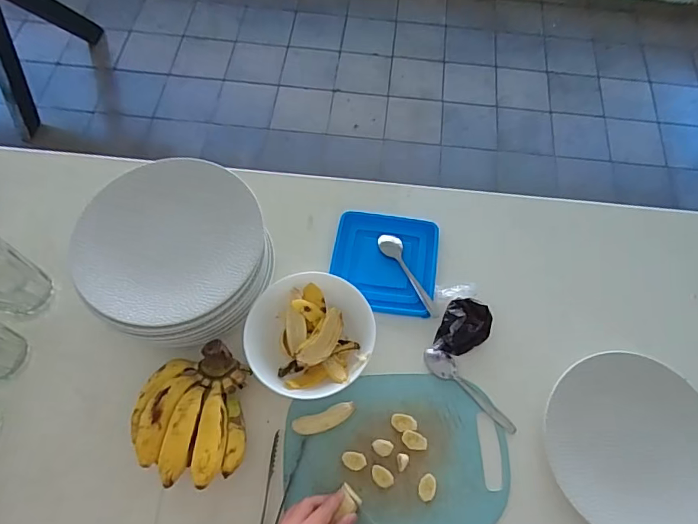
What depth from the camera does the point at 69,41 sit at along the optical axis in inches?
70.56

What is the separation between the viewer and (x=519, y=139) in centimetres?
159.7

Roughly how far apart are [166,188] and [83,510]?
1.163 ft

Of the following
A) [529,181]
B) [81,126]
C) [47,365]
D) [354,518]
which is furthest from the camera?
[81,126]

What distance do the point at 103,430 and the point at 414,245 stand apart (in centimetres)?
42.5

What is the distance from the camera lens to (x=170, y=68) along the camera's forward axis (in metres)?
1.822

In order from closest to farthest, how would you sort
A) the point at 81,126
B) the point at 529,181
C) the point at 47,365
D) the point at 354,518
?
the point at 354,518, the point at 47,365, the point at 529,181, the point at 81,126

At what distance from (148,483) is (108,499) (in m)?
0.042

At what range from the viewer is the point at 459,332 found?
0.554 meters

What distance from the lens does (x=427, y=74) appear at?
5.719 feet

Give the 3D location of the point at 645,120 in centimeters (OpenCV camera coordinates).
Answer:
(111.8, -53.4, 165.9)

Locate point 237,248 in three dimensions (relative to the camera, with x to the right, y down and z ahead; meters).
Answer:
(-0.124, -0.016, 0.541)

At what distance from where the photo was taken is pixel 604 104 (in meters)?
1.666

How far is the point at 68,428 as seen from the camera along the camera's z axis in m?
0.553

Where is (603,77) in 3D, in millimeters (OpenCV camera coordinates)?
(980, -708, 1704)

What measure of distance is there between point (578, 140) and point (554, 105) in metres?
0.169

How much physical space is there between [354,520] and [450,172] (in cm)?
128.0

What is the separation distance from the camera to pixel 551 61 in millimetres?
1761

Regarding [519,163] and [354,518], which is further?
[519,163]

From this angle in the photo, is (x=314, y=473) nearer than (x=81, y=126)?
Yes

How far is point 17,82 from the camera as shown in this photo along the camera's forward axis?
61.30 inches

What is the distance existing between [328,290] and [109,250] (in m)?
0.243

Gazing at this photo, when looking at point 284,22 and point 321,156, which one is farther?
point 284,22
